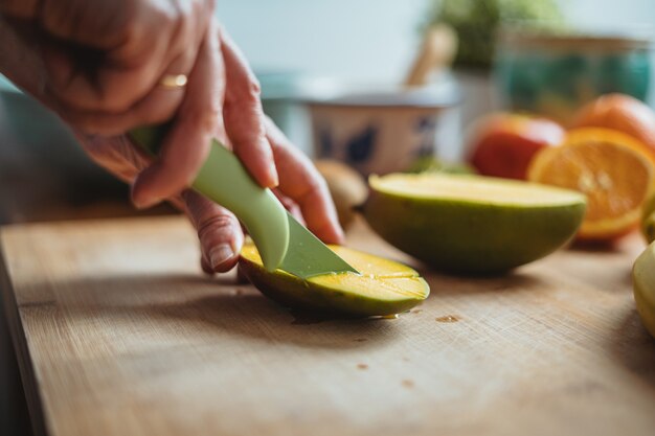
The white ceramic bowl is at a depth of 93.5 cm.
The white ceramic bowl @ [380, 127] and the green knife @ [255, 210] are 35.4 cm apart.
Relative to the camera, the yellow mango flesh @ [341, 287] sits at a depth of 60.6 cm.
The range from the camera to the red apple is 92.1 cm.
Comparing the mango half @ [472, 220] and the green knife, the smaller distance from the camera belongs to the green knife.
